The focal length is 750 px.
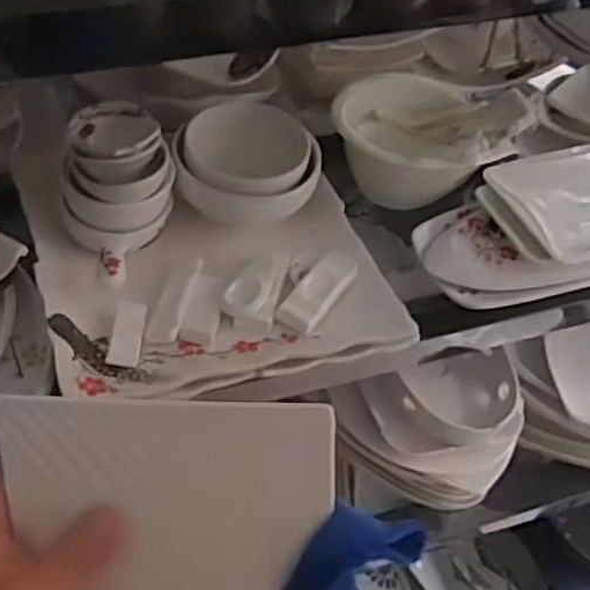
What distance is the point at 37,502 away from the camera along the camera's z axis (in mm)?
343

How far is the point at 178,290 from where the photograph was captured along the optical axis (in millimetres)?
723

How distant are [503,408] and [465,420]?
0.047 m

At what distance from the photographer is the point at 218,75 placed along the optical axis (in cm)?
79.7

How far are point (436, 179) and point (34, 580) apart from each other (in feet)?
2.060

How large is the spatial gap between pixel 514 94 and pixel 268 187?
12.79 inches

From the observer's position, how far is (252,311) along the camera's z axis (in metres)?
0.704

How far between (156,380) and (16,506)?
12.22 inches

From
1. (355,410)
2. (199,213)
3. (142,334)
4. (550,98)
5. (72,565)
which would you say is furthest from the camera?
(550,98)

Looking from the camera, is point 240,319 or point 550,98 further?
point 550,98

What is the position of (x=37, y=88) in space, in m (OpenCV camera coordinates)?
(-0.298, -0.239, 0.837)

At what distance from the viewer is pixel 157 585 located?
38.0 cm

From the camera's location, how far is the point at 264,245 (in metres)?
0.757

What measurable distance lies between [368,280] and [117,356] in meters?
0.258

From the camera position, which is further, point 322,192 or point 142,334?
point 322,192

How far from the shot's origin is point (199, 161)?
0.751m

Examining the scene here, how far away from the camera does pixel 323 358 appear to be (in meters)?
0.708

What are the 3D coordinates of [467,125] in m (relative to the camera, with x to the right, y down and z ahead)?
(0.192, -0.194, 0.899)

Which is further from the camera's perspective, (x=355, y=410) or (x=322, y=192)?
(x=355, y=410)

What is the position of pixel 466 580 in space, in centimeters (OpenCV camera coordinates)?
(30.1, 51.4, 142.9)

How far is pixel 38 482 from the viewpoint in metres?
0.345

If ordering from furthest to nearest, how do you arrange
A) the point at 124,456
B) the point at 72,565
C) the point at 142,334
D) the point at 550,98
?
the point at 550,98 > the point at 142,334 > the point at 124,456 > the point at 72,565

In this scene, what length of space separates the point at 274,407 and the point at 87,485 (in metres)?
0.101
